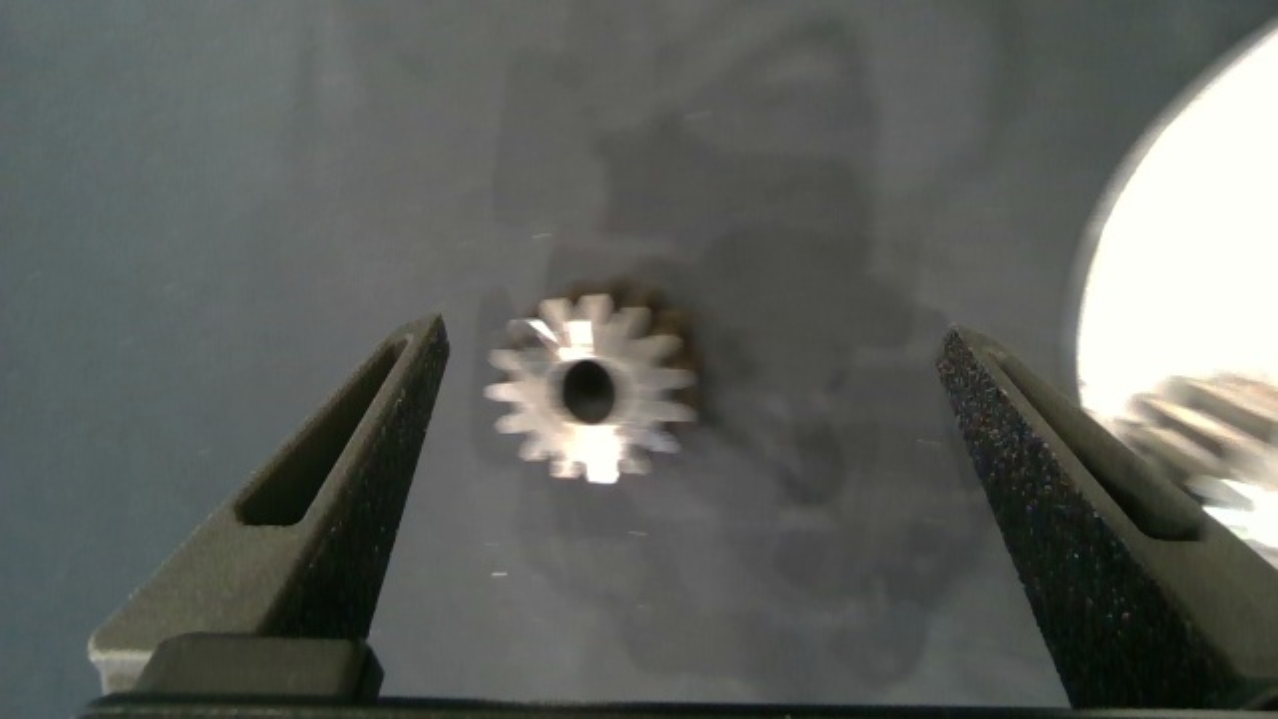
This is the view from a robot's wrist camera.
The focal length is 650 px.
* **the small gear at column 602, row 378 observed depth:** 145 millimeters
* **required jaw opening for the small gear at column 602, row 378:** 47 millimeters
